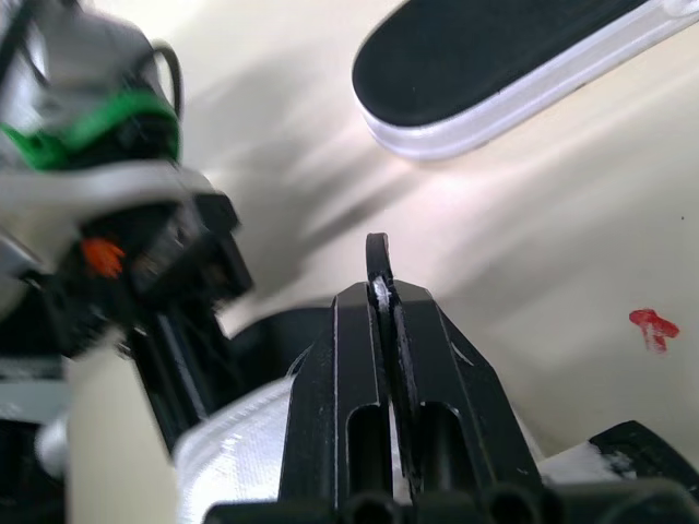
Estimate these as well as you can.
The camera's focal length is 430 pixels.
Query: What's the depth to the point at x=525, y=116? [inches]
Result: 6.8 in
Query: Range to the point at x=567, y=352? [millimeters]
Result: 137 mm
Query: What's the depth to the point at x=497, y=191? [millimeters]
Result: 166 mm
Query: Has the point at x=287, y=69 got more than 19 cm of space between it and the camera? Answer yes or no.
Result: yes
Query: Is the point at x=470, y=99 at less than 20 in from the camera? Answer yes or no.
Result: yes
